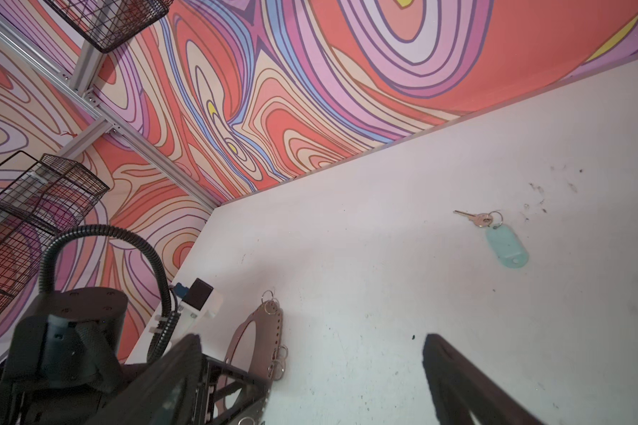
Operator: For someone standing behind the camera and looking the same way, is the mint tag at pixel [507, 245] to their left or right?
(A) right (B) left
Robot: A
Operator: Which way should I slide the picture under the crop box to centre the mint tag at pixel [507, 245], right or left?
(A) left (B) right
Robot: A
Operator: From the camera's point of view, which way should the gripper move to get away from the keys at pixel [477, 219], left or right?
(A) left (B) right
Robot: A
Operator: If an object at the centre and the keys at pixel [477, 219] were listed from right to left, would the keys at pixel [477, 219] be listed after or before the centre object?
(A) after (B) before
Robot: B
